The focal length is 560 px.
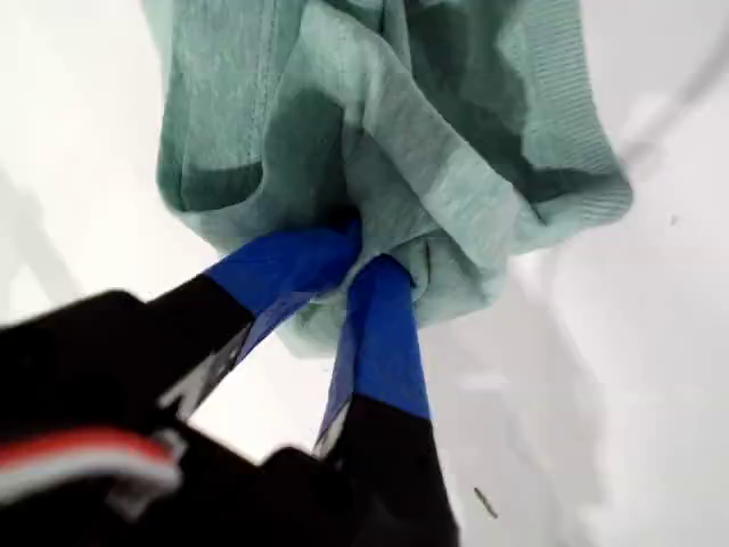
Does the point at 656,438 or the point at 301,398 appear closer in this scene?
the point at 656,438

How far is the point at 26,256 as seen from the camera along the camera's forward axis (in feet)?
1.14

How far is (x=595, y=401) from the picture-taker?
226 millimetres

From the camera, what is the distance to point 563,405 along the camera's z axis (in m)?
0.23

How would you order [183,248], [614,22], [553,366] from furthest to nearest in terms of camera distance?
[183,248], [553,366], [614,22]

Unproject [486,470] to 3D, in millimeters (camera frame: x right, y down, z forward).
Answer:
(60, 93, 266)

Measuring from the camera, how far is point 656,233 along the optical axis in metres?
0.19

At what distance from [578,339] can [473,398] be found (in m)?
0.06

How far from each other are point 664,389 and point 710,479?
41 mm

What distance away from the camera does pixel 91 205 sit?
12.20 inches

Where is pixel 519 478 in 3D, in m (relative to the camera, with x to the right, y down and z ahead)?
(0.073, 0.094, 0.260)

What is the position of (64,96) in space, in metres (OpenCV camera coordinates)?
(-0.152, -0.091, 0.289)

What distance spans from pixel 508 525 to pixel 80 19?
31.7 centimetres

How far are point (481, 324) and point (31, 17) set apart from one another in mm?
263

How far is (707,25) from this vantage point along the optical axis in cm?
16.2

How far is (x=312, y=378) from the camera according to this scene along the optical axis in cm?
29.4

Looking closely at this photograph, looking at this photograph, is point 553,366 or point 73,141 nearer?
point 553,366

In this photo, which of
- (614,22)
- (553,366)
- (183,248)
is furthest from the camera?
(183,248)

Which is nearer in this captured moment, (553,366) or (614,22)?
(614,22)

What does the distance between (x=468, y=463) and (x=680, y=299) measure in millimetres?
126

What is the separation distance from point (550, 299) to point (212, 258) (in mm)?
170

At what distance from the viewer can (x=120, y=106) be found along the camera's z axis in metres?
0.28

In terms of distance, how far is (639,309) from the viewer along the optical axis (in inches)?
7.92
